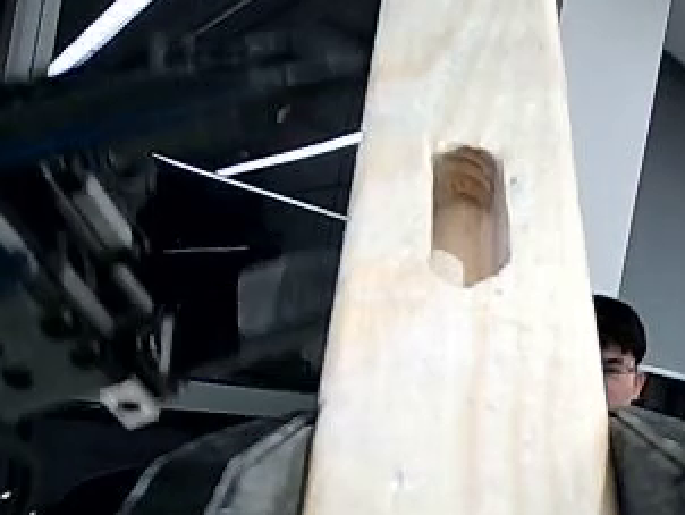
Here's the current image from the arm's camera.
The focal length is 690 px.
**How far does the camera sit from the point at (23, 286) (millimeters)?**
147 mm

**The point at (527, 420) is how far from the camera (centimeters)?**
8.1 cm

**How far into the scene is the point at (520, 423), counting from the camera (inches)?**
3.2 in

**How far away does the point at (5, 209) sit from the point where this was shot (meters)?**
0.151 m

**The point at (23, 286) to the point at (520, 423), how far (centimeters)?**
10.6 cm

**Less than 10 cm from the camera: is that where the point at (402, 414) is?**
Yes

